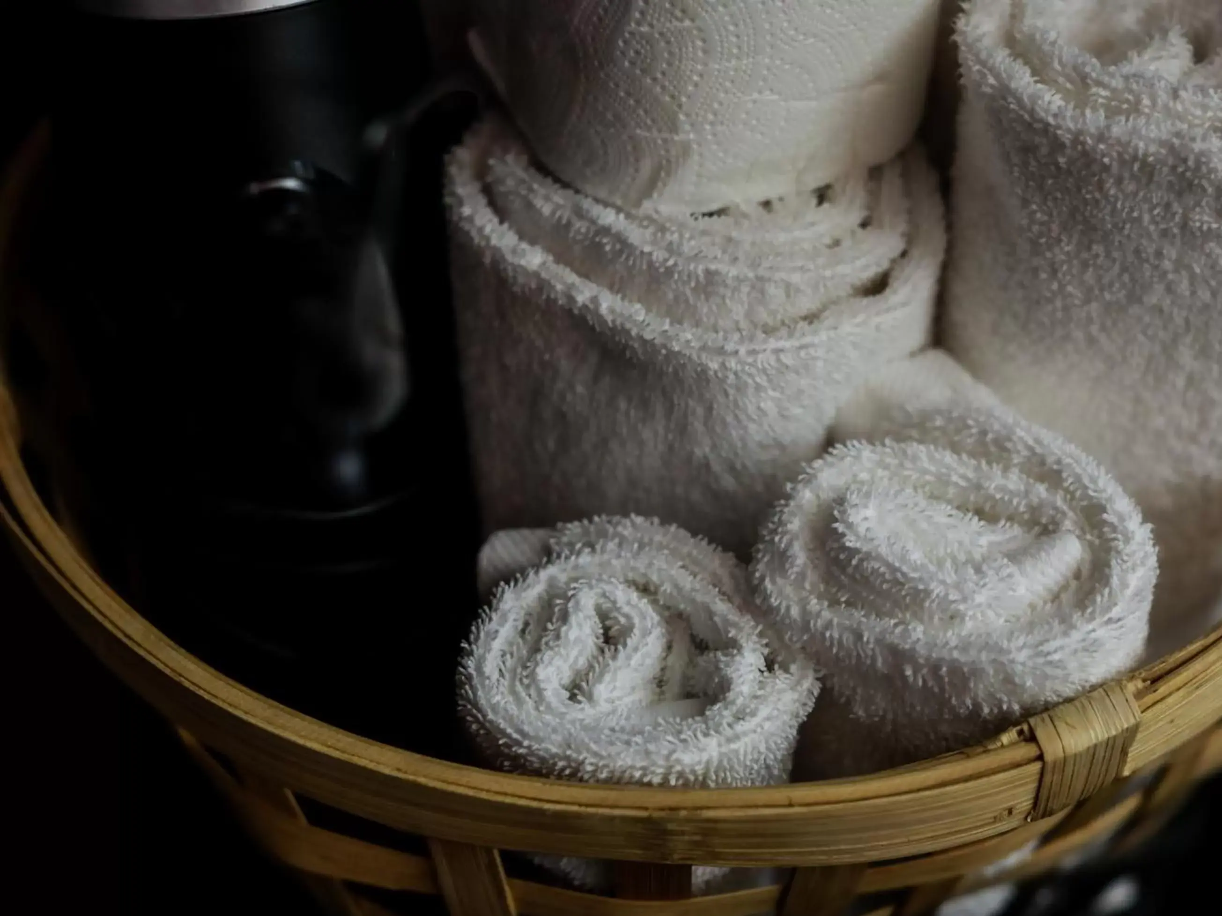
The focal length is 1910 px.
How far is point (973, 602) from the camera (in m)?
0.427
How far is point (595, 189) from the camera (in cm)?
48.7
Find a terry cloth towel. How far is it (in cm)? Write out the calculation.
Position in the image: (672, 339)
Edge pixels: (465, 373), (933, 288)
Apparent span = √((933 - 465)² + (373 - 288)²) = 476 px
Real span ≈ 12.0 cm
Distance = focal length · real span / apparent span = 1910 · 12.0 / 476 = 48.2 cm
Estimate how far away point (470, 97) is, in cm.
52.7
